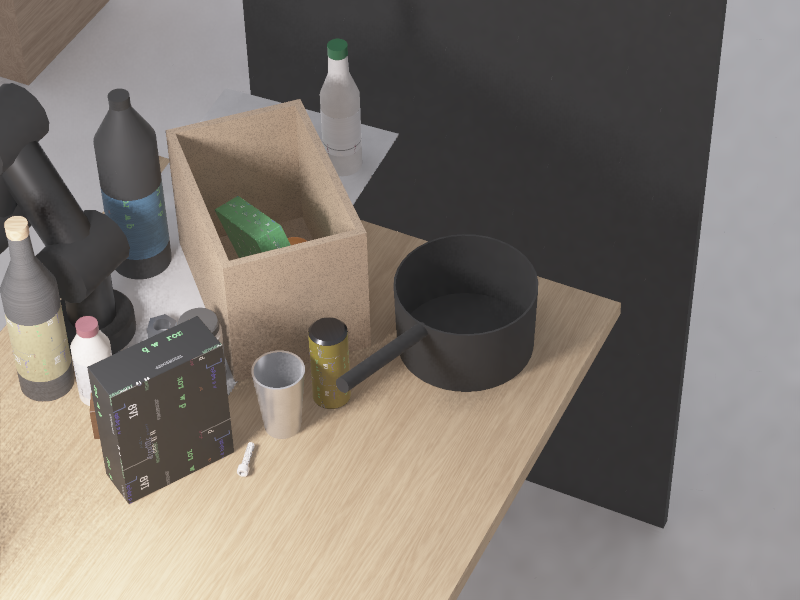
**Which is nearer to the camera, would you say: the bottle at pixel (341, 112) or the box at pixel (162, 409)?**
the box

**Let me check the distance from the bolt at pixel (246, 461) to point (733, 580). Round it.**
4 ft

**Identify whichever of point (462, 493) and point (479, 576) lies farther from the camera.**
point (479, 576)

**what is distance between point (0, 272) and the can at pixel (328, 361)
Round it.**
6 ft

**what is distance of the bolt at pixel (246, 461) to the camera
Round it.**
9 ft

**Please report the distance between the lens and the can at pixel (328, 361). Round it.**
9 ft

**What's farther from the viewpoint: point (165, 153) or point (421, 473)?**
point (165, 153)

